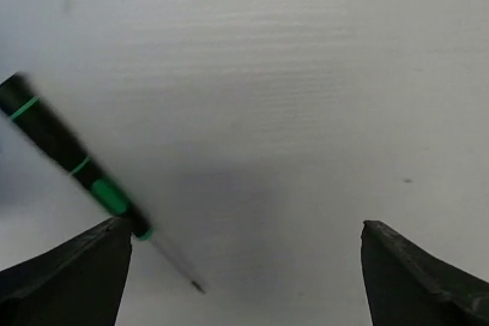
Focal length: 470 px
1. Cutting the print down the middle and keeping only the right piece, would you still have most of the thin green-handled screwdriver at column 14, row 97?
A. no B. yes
A
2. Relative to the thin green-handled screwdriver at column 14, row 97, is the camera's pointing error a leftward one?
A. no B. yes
A
